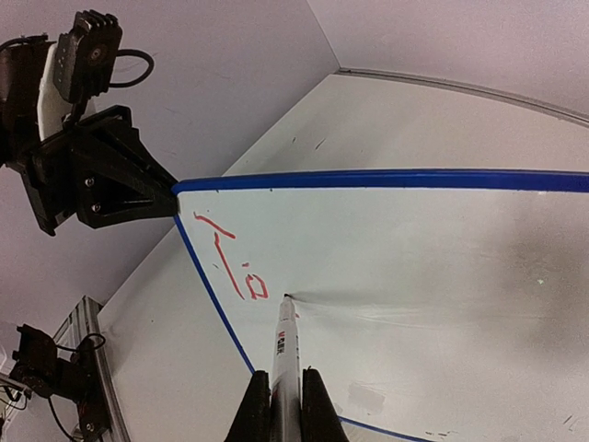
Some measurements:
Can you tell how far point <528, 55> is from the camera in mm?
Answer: Maybe 311mm.
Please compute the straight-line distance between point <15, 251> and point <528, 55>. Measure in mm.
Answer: I get 892mm.
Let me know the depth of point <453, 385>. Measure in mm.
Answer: Somewhere near 153mm.
